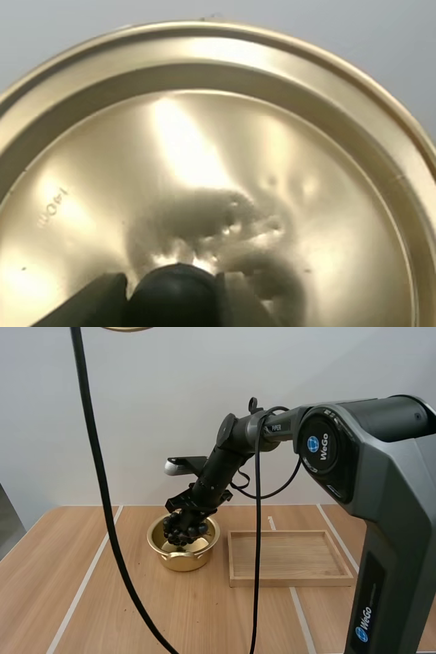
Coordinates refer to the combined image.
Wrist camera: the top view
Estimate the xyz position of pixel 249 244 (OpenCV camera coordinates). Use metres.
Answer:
(0.009, 0.024, 0.143)

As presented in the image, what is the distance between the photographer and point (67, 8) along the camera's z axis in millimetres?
447

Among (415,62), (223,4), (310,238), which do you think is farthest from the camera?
(415,62)

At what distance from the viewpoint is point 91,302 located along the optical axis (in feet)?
0.34

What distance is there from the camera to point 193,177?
0.480 feet

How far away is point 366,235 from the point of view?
14.1 centimetres

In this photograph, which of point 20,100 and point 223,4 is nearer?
point 20,100

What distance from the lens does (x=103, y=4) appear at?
45.2 centimetres

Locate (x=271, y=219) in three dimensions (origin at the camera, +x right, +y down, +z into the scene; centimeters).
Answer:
(1.6, 1.7, 14.4)

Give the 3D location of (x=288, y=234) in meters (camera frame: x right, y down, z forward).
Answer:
(0.021, 0.021, 0.143)

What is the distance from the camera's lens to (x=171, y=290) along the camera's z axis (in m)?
0.12

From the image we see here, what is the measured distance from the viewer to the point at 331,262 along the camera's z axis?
0.14 metres

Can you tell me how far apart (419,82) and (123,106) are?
452mm

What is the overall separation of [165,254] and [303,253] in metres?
0.04

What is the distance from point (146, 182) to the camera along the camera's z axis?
0.484 feet

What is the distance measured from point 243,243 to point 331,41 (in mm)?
399

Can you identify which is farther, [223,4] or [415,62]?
[415,62]

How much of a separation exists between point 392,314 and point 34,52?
1.335 ft

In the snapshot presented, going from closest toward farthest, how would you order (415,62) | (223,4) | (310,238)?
(310,238)
(223,4)
(415,62)

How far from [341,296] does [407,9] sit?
45.3cm

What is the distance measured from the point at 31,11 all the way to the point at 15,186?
34.1cm

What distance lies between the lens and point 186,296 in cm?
11.9
